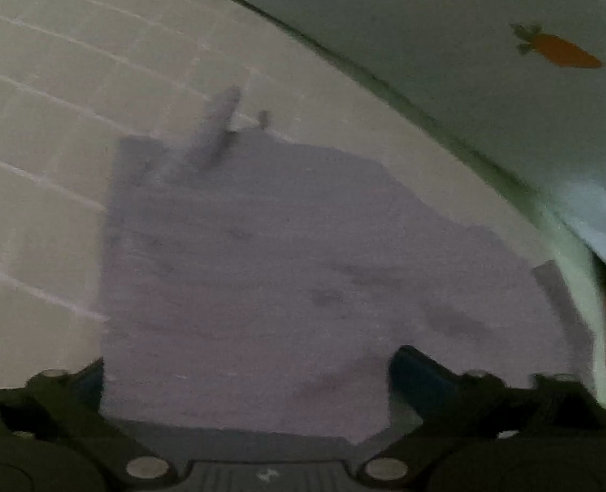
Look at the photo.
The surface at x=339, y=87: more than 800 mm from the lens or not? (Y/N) N.
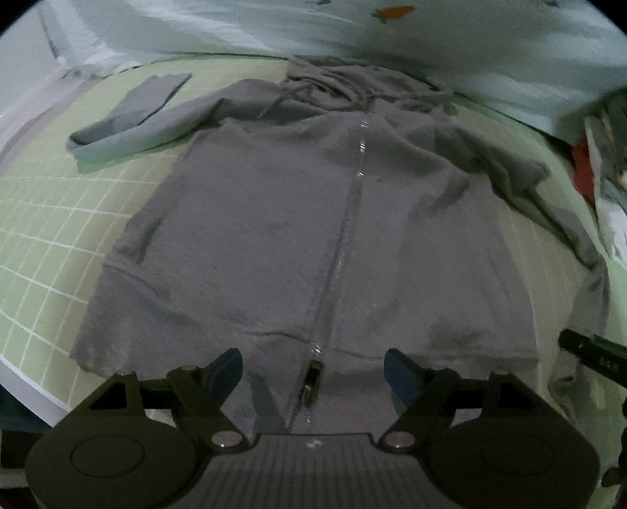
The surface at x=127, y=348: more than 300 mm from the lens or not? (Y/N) N.
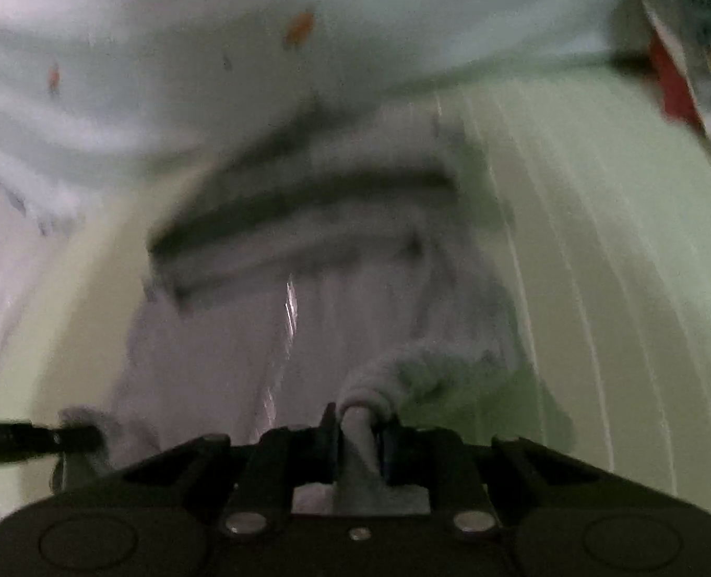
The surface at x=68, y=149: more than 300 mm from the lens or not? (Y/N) Y.
